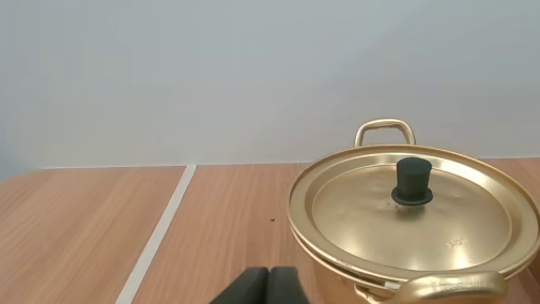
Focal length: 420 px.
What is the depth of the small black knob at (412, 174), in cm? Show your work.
Actual span ≈ 3.1 cm
Edges: (412, 157), (412, 204)
Span in pixels = 204 − 157 = 47 px
Distance = focal length × actual span / span in pixels = 420 × 3.1 / 47 = 27.7 cm
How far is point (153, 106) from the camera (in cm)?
45.7
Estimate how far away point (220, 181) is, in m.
0.466
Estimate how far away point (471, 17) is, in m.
0.411
